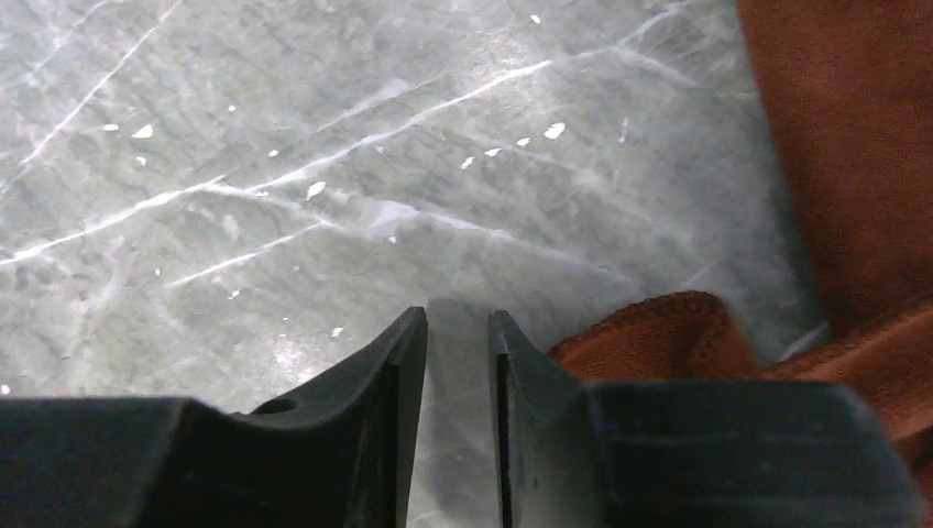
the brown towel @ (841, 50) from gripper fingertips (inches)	5.7
